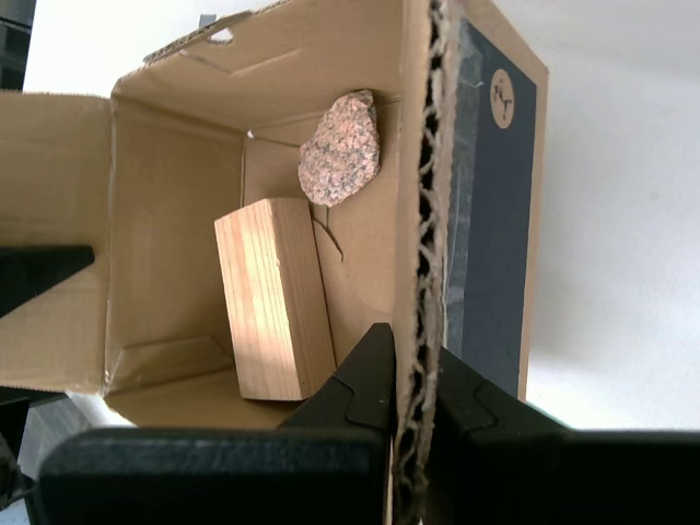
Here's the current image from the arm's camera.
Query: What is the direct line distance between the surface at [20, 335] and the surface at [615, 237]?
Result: 12.2 in
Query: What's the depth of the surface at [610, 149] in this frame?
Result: 7.7 in
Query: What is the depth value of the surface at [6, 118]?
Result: 8.5 in
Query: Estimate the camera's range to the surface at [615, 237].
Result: 7.7 in
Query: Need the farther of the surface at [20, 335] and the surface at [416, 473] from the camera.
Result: the surface at [20, 335]
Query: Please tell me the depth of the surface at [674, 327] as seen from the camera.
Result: 7.2 in
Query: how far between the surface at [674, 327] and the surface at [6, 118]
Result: 13.2 in
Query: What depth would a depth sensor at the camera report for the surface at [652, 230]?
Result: 7.3 in
